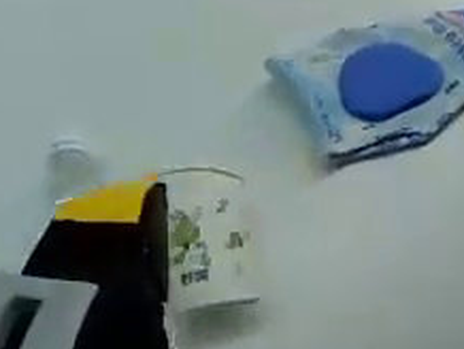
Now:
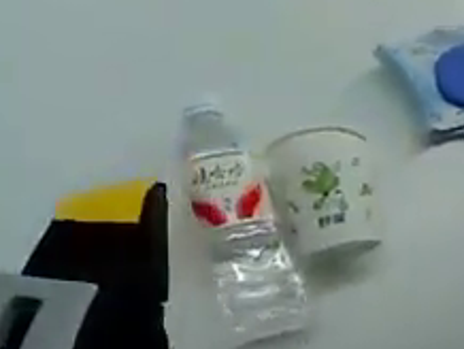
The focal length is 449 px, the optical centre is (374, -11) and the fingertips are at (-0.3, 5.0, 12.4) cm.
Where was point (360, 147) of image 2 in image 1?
[233, 188]
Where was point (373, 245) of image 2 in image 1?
[252, 301]
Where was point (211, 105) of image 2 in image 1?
[76, 139]
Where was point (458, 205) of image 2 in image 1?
[365, 238]
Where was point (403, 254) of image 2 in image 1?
[306, 296]
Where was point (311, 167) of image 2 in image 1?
[173, 213]
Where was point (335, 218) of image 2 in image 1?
[197, 274]
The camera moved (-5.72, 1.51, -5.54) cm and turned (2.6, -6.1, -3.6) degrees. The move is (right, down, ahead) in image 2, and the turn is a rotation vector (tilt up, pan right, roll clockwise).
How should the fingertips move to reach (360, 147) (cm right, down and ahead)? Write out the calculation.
In image 1: (233, 188)
Lens distortion: too large to triangulate
Estimated depth ≈ 29.8 cm
Right of the camera ≈ -0.9 cm
Down from the camera ≈ 11.0 cm
Offset = (right, down, depth) − fingertips = (-0.9, 11.0, 29.8) − (-0.3, 5.0, 12.4) = (-0.6, 6.0, 17.4) cm
Between the fingers? no
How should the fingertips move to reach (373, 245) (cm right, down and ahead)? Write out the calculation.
In image 1: (252, 301)
Lens distortion: too large to triangulate
Estimated depth ≈ 25.7 cm
Right of the camera ≈ -0.1 cm
Down from the camera ≈ 16.6 cm
Offset = (right, down, depth) − fingertips = (-0.1, 16.6, 25.7) − (-0.3, 5.0, 12.4) = (0.2, 11.6, 13.3) cm
Between the fingers? no
